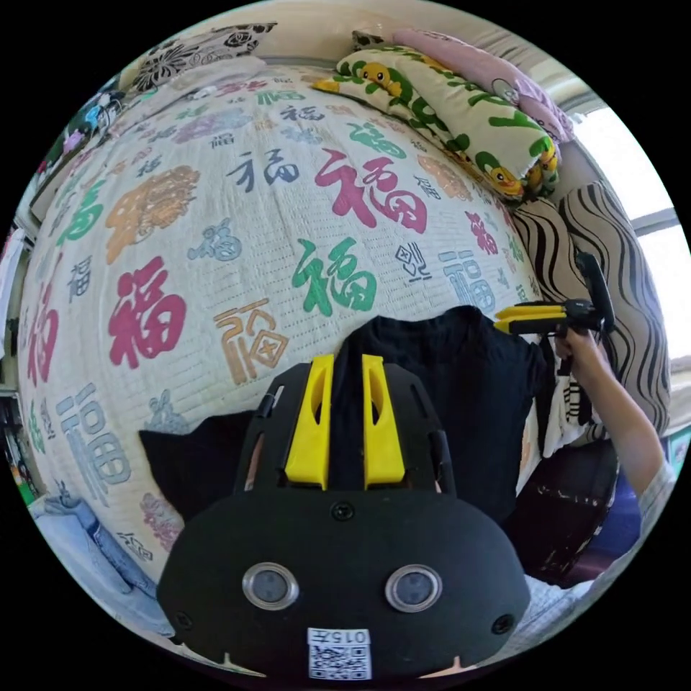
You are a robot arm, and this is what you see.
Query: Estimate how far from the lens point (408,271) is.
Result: Approximately 29.1 cm.
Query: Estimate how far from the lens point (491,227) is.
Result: Approximately 45.1 cm.
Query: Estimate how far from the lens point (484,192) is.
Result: Approximately 49.7 cm.
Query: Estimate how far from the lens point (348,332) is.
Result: Approximately 24.6 cm.
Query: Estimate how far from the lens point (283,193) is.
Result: Approximately 24.1 cm.
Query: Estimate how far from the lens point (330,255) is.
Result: Approximately 25.1 cm.
